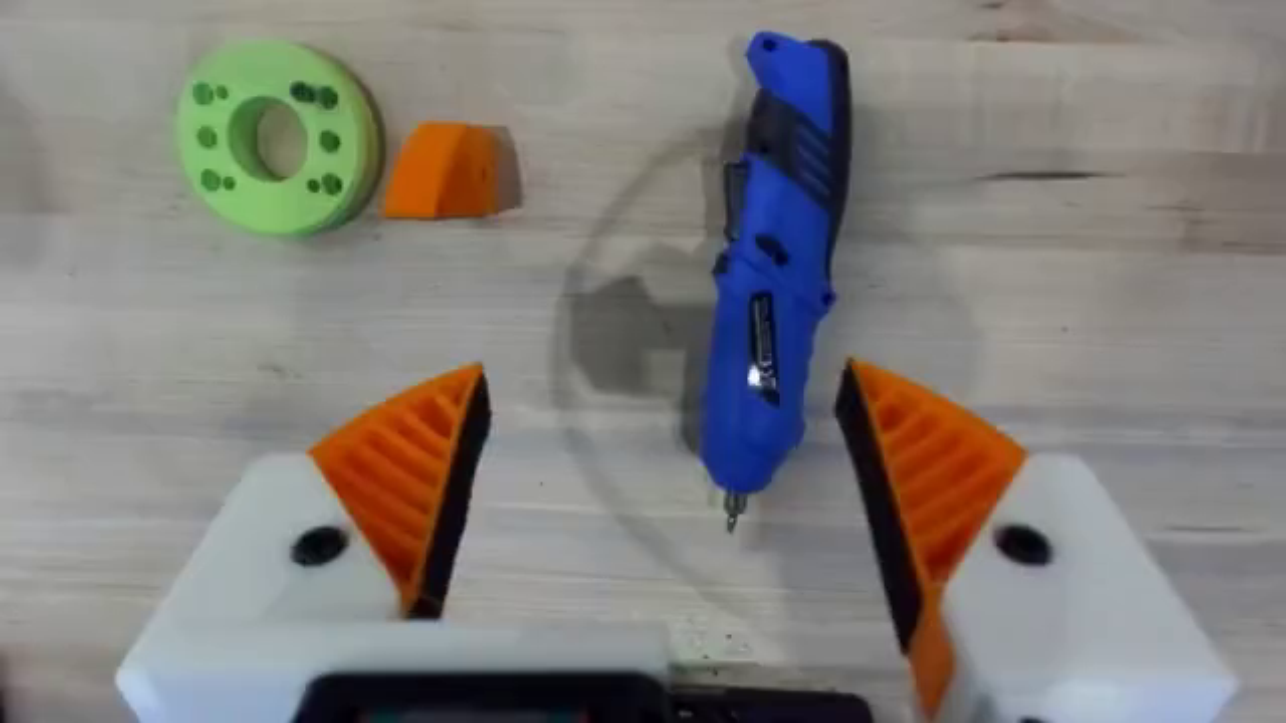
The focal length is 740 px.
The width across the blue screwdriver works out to 5.0 cm.
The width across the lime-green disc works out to 9.1 cm.
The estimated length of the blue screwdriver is 19.7 cm.
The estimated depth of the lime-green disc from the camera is 32.9 cm.
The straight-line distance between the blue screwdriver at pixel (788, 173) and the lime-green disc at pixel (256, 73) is 24.1 cm.
